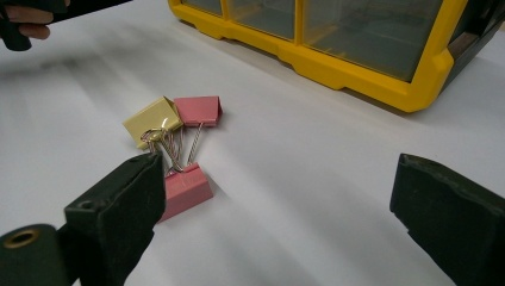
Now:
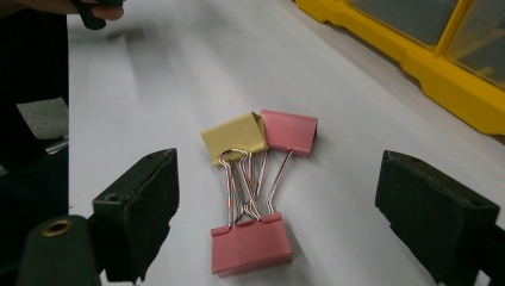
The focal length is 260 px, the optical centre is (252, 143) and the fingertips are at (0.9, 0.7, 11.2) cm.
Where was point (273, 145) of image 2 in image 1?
[187, 122]
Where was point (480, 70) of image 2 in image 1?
[326, 50]
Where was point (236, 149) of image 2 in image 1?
[155, 128]
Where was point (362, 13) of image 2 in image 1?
[245, 26]
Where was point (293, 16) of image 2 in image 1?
[196, 37]
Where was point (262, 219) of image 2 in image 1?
[183, 170]
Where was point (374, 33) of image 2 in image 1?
[255, 38]
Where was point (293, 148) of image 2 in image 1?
[203, 120]
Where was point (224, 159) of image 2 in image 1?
[146, 138]
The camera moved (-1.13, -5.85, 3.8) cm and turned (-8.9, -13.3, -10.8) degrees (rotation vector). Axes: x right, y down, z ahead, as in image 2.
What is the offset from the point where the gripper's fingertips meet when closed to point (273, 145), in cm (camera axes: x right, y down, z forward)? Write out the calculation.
In image 1: (187, 122)
Lens distortion: small
Without the rotation = (187, 122) rotated by (8.9, 13.3, 10.8) degrees = (256, 75)
Shift in y = 75 - 145 = -70 px
Pixels from centre = 75 - 143 = -68 px
Depth = (focal length * move down - pixels from centre * move ahead) / shift = (260 * (-5.85) - (-68) * 3.8) / (-70) = (-1521 - (-258.4)) / (-70) = -1262.6 / (-70) = 18.0 cm
Right of the camera = (x - centre x) * depth / focal length = (273 - 252) * 18.0 / 260 = 1.5 cm
Down from the camera = (y - centre y) * depth / focal length = (145 - 143) * 18.0 / 260 = 0.1 cm
From the fingertips = (right, down, depth) - fingertips = (1.5, 0.1, 18.0) - (0.9, 0.7, 11.2) = (0.6, -0.6, 6.8) cm
Between the fingers? no
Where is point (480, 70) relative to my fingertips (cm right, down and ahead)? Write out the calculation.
In image 1: (326, 50)
Lens distortion: small
Without the rotation = (326, 50) rotated by (8.9, 13.3, 10.8) degrees = (430, 13)
Shift in y = 13 - 70 = -57 px
Pixels from centre = 13 - 143 = -130 px
Depth = (focal length * move down - pixels from centre * move ahead) / shift = (260 * (-5.85) - (-130) * 3.8) / (-57) = (-1521 - (-494)) / (-57) = -1027 / (-57) = 18.0 cm
Right of the camera ≈ 16.0 cm
Down from the camera ≈ -5.1 cm
From the fingertips = (right, down, depth) - fingertips = (16.0, -5.1, 18.0) - (0.9, 0.7, 11.2) = (15.1, -5.8, 6.8) cm
Between the fingers? no
